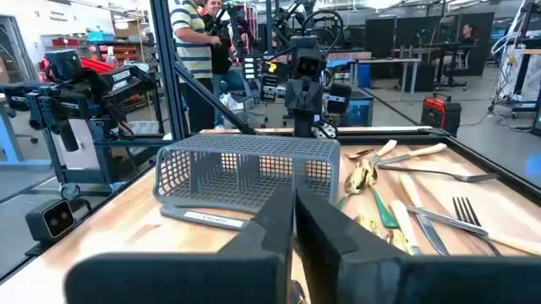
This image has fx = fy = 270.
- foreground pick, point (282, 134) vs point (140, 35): Point (282, 134).
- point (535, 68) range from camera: 3.34 meters.
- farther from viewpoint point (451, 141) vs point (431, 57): Point (431, 57).
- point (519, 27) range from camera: 3.17 meters.
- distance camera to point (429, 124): 2.88 meters.
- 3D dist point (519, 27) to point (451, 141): 3.79 meters.
